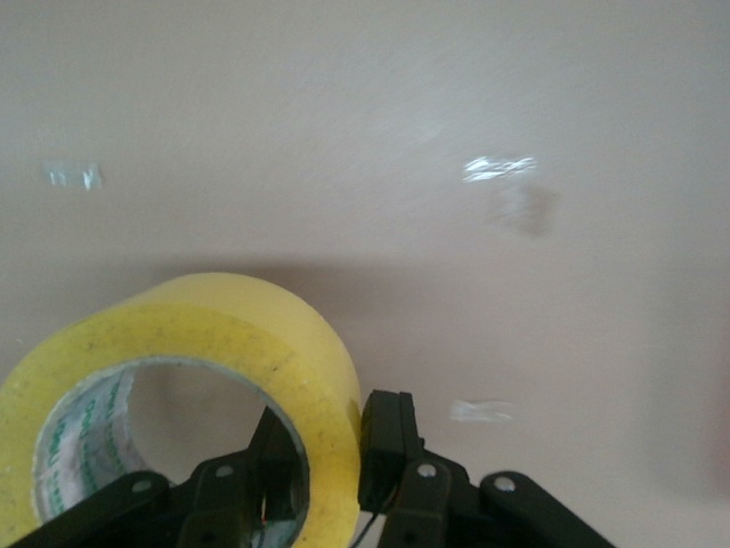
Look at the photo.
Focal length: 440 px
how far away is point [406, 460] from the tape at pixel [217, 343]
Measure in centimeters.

about 5.8 centimeters

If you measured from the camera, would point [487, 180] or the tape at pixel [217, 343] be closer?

the tape at pixel [217, 343]

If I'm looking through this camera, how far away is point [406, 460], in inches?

about 4.5 inches

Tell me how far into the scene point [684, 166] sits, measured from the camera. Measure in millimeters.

about 228 millimeters

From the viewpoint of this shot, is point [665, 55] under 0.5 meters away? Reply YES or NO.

YES

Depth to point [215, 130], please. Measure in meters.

about 0.215 meters

